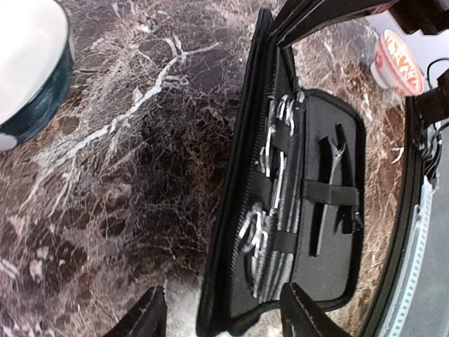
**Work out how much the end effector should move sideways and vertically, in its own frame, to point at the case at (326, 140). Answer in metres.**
Right: 0.105 metres and up: 0.022 metres.

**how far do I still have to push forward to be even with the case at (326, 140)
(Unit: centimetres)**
15.5 centimetres.

